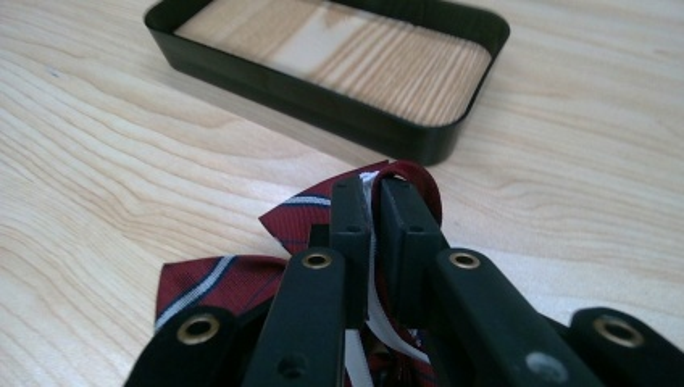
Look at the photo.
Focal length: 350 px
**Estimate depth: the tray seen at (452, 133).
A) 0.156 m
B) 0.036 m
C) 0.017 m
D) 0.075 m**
A) 0.156 m

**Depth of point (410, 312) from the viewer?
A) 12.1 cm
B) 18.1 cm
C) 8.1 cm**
C) 8.1 cm

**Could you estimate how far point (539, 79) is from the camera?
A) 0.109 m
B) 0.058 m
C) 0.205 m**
C) 0.205 m

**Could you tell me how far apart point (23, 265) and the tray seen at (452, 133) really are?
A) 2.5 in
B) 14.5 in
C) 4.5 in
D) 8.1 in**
D) 8.1 in

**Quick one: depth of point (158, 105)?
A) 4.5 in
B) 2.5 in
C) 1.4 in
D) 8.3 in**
D) 8.3 in

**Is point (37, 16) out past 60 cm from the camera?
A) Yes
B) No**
B) No

